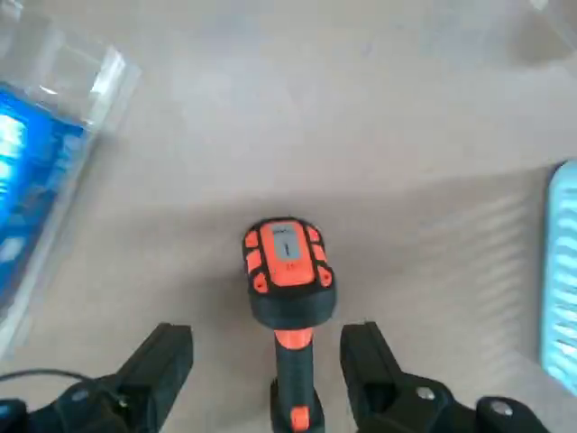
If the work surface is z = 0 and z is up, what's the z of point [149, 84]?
Around 0.0 cm
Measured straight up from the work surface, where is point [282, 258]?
Around 5.9 cm
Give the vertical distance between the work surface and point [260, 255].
Around 5.0 cm
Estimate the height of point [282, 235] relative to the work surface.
Around 3.6 cm
